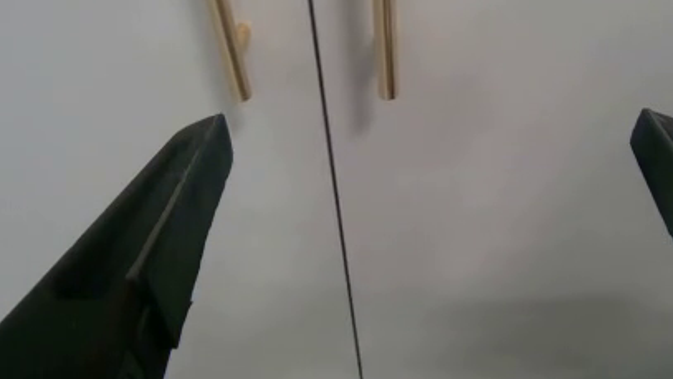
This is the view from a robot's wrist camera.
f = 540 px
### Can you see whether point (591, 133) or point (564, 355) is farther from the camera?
It would be point (564, 355).

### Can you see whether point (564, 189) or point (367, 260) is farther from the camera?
It would be point (367, 260).

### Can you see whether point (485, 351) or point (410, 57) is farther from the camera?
It would be point (485, 351).

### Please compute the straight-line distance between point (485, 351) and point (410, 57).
I'd say 36.6 centimeters.

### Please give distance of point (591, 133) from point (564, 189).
Estimated: 5.3 centimeters.

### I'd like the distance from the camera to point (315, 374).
Somewhere near 58.1 centimeters.

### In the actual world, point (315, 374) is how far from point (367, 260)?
Close to 21.5 centimeters.

